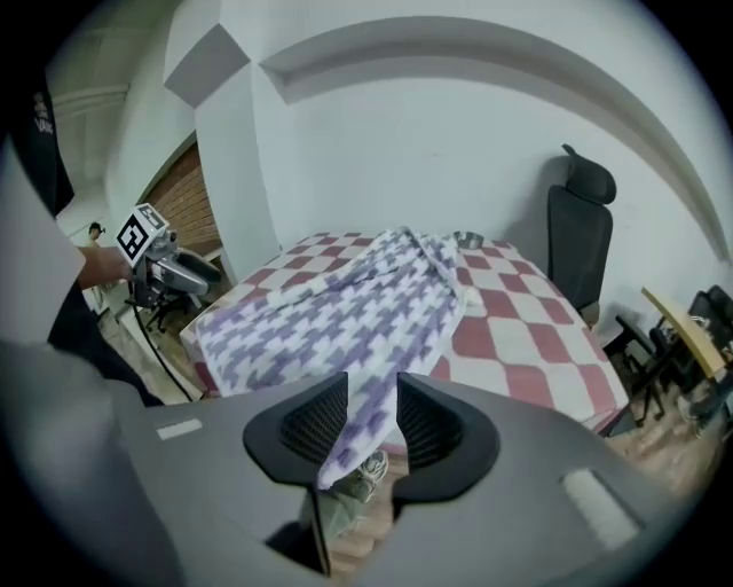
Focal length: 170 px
[request] Need depth of the surface at x=318, y=272 from the camera.
[reply] about 40.7 cm
[request] From the camera, how far is the surface at x=226, y=206?
[reply] about 60.3 cm
[request] So which is further, the surface at x=380, y=383 or the surface at x=304, y=221?
[reply] the surface at x=304, y=221
[request] Which object has the greater depth, the surface at x=274, y=354 or the surface at x=488, y=300?
[reply] the surface at x=488, y=300
[request] How far into the scene is the surface at x=329, y=175, counting from the camera?
[reply] about 61.6 cm
[request] What's the straight distance from the surface at x=380, y=383 over to the surface at x=329, y=175?
[reply] about 73.0 cm
